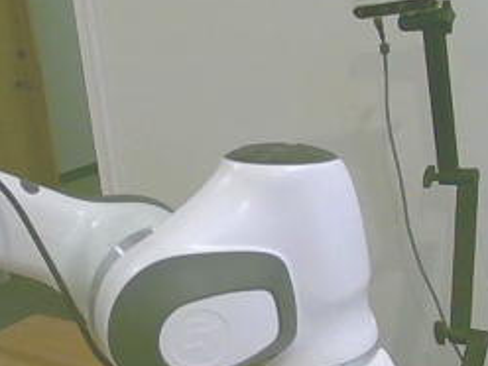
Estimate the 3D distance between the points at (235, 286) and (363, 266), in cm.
9.2
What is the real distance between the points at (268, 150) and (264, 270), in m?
0.080
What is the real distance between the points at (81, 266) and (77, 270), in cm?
0.8
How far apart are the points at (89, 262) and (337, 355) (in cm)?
16.4
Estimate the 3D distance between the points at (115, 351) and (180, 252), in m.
0.066
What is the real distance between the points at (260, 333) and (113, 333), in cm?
8.2
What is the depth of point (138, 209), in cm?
52.6
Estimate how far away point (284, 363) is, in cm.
47.3
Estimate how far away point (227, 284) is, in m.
0.420
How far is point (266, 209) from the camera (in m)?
0.439
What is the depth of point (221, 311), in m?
0.423
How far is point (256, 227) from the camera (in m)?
0.439
